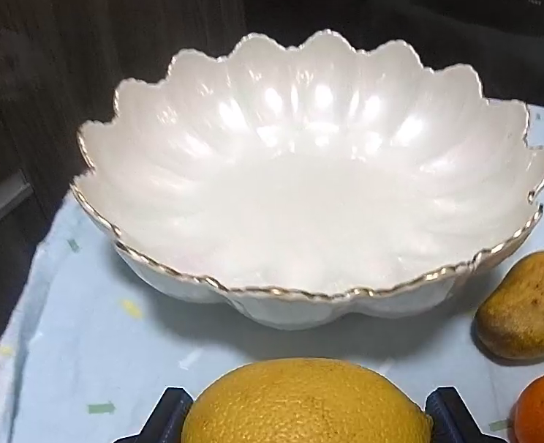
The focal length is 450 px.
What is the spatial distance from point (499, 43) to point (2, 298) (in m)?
0.691

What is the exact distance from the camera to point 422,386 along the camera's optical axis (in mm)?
195

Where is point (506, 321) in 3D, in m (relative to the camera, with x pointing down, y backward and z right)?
(0.045, -0.190, 0.112)

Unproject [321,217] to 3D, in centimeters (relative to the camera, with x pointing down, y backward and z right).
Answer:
(-0.3, -28.3, 3.1)

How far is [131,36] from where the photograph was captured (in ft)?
1.790

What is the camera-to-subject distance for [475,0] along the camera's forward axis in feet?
1.510

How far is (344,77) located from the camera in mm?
356

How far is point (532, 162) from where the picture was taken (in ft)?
0.744

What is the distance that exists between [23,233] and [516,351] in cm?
53.1

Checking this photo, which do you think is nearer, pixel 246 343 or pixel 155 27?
pixel 246 343

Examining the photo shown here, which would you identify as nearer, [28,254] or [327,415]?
[327,415]

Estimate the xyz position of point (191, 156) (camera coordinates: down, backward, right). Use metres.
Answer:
(-0.048, -0.323, -0.058)

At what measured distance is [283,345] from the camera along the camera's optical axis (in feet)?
0.716

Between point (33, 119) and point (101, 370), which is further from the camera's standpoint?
point (33, 119)

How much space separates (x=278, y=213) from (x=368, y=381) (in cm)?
19.7

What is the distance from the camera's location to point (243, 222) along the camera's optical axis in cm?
28.1

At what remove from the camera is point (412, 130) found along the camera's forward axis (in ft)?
1.097

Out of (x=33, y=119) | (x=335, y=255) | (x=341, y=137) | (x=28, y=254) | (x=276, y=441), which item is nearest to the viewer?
(x=276, y=441)

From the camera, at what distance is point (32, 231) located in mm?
510

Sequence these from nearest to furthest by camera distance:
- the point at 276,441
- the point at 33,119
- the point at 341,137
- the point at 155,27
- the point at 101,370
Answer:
the point at 276,441 < the point at 101,370 < the point at 341,137 < the point at 33,119 < the point at 155,27

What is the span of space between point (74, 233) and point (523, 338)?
0.273 metres

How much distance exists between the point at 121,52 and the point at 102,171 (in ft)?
1.192

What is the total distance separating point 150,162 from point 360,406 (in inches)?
9.67
